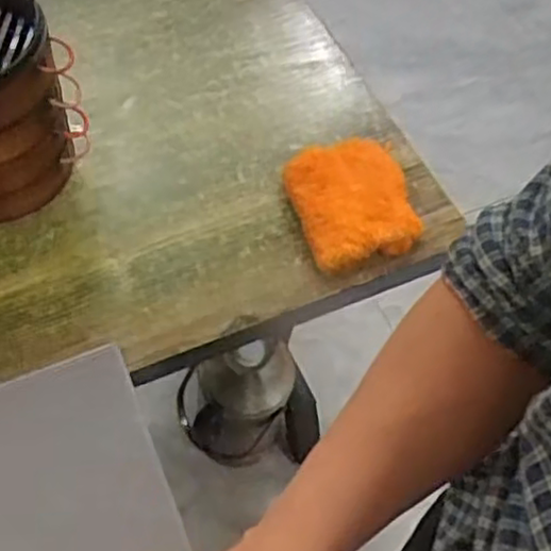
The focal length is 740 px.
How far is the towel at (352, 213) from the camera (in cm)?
82.7
